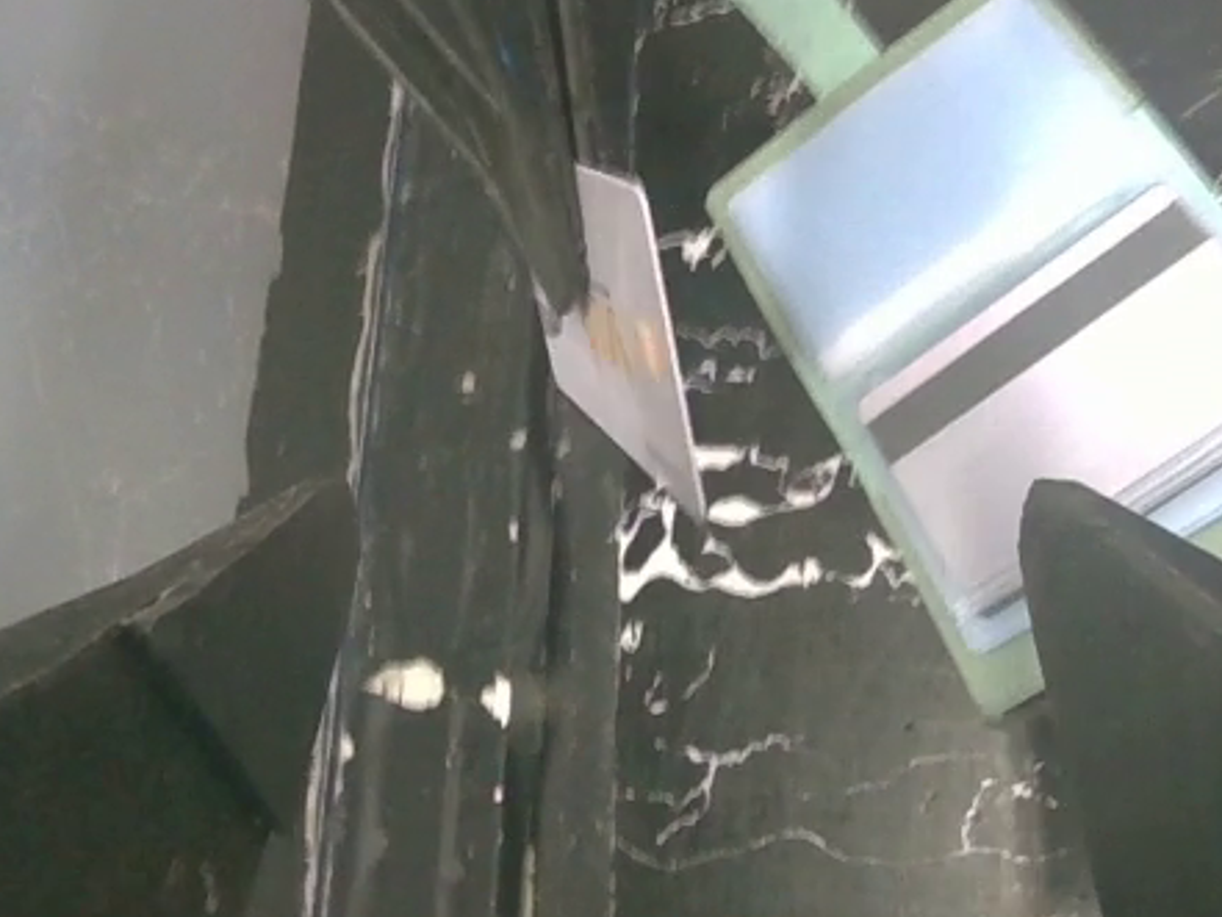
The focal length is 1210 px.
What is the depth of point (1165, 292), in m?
0.257
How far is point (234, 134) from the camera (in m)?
0.480
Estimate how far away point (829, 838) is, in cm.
26.9
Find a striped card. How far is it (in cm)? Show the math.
Position in the image: (1093, 380)
Opposite edges: (1019, 286), (1158, 502)
Size in pixels = √((1158 - 1019)² + (502 - 286)²) = 257 px
True size ≈ 5.8 cm
Depth = focal length × true size / size in pixels = 1210 × 5.8 / 257 = 27.3 cm
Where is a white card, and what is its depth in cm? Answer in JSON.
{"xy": [633, 367], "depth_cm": 20.6}
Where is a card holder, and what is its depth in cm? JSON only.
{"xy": [926, 156], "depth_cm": 30.0}
